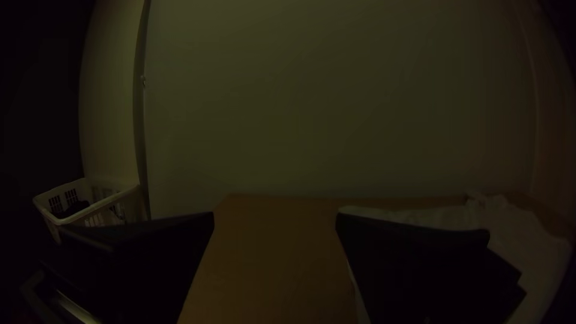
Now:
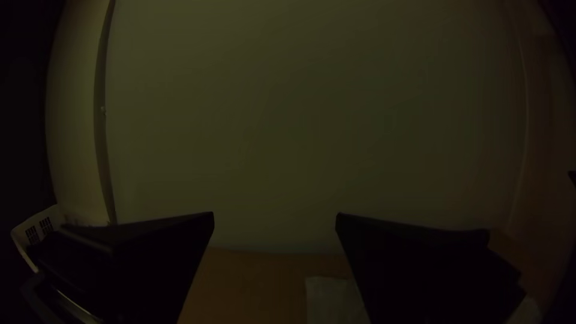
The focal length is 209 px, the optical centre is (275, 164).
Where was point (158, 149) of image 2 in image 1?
[196, 102]
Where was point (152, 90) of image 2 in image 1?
[193, 53]
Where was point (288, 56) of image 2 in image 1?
[310, 21]
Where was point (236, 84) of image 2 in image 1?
[268, 43]
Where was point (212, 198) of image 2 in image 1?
[246, 142]
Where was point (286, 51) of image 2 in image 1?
[308, 18]
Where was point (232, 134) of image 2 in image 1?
[266, 83]
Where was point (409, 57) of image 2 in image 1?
[411, 20]
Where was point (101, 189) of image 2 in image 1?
[134, 151]
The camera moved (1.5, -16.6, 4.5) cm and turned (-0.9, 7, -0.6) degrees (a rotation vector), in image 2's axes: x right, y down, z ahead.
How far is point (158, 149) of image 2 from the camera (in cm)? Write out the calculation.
Same point in image 1: (196, 102)
Lens distortion: too large to triangulate
Estimated depth ≈ 52.2 cm
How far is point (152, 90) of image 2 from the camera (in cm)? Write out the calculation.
Same point in image 1: (193, 53)
Lens distortion: too large to triangulate
Estimated depth ≈ 48.5 cm
